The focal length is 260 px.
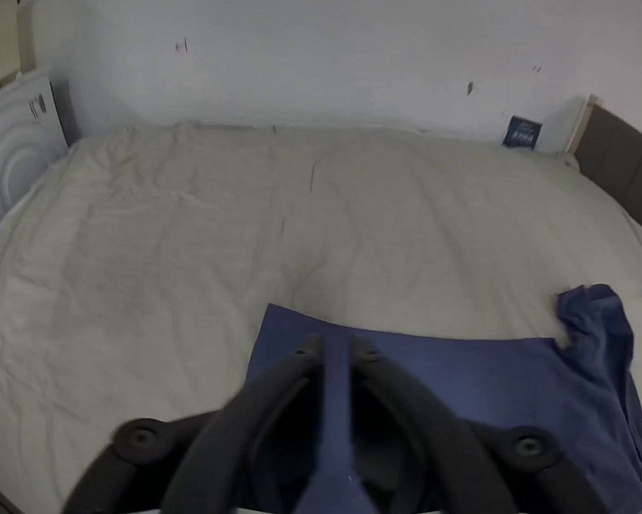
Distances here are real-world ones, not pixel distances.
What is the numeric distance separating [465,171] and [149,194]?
734 millimetres

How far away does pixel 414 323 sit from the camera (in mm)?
302

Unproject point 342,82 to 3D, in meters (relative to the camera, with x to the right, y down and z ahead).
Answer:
(0.060, -0.530, 0.679)

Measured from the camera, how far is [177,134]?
0.64 meters

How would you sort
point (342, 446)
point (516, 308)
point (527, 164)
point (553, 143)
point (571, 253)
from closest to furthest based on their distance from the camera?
1. point (342, 446)
2. point (516, 308)
3. point (571, 253)
4. point (527, 164)
5. point (553, 143)

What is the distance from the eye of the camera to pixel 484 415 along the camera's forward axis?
219 millimetres

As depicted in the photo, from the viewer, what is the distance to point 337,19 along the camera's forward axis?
0.53 m

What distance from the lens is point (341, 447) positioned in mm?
202

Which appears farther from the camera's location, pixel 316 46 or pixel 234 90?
pixel 234 90

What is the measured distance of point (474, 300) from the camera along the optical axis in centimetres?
32.1

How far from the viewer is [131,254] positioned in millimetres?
349

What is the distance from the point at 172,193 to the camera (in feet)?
1.50

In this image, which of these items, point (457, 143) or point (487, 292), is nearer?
point (487, 292)

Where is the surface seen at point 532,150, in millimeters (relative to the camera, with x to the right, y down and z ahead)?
(880, -416, 786)

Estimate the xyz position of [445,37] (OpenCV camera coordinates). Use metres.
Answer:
(0.371, -0.655, 0.539)

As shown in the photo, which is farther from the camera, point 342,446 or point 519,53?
point 519,53

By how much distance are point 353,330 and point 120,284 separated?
330 mm

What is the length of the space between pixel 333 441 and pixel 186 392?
0.16m

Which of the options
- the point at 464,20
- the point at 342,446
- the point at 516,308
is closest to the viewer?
the point at 342,446

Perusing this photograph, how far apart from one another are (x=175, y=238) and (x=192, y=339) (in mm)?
178

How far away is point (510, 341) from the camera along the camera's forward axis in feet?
0.89

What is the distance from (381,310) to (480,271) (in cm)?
18.0

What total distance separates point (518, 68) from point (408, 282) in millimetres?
899
